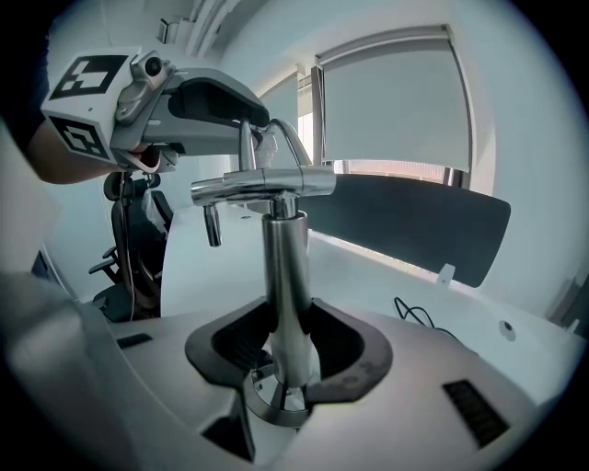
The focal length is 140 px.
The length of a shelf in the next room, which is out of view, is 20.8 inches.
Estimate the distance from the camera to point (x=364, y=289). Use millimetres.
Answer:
308 mm
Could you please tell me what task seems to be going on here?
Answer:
Possibly handling or adjusting a chrome fixture
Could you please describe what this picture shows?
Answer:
A fisheye view of an office shows a shiny metal post with a horizontal joint in front of a white desk, with a dark divider panel, window blinds, a black office chair and a hand-held device bearing black-and-white markers.
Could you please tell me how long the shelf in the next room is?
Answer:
20.8 inches
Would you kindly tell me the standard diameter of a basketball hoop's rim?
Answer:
A standard basketball rim is 18 inches, or about 46 cm, in diameter.
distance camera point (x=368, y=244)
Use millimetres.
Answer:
436 mm
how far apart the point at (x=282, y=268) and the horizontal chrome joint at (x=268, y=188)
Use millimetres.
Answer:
41 mm
